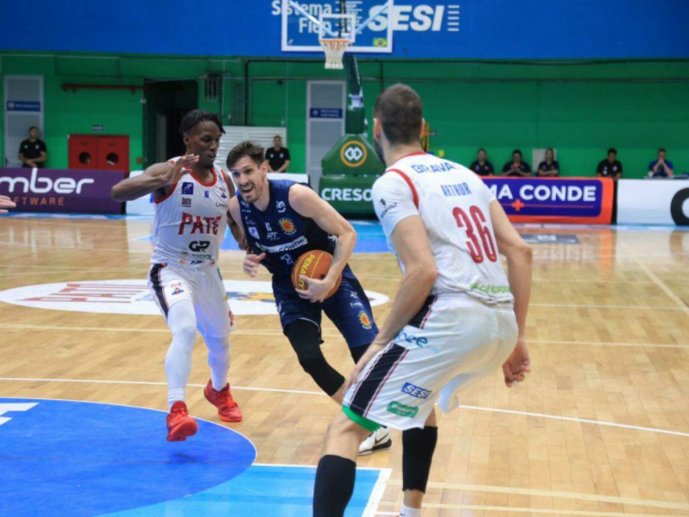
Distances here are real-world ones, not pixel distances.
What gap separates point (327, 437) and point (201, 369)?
4.26 metres

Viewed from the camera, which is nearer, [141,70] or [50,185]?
[50,185]

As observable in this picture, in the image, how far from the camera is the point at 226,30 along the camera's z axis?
25.3 metres

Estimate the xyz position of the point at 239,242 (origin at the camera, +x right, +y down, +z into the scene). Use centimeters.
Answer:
(-68, -11, 620)

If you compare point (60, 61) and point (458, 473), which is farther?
point (60, 61)

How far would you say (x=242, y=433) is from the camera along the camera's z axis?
237 inches

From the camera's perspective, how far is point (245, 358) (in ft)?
27.3

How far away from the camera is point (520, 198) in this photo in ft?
75.6

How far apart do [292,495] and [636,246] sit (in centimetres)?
1446

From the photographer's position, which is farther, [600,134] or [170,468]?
[600,134]

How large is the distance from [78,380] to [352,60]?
16.4 meters

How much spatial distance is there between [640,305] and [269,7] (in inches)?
637

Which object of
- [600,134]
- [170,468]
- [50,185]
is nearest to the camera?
[170,468]

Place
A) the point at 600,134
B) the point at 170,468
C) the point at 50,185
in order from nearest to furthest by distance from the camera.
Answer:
the point at 170,468 → the point at 50,185 → the point at 600,134

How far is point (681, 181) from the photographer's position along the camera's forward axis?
22.9 metres

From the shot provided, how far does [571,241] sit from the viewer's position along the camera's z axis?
18.9 metres

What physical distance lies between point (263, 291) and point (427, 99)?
683 inches

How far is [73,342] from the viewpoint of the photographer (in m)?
8.78

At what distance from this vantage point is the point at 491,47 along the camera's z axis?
24.9m

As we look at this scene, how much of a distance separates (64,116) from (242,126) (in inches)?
226

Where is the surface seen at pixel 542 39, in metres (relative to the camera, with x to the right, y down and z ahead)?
(5.13, -5.65, 24.73)

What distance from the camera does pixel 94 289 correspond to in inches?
467

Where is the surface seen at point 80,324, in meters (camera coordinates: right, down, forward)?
(-2.70, 0.67, 9.69)
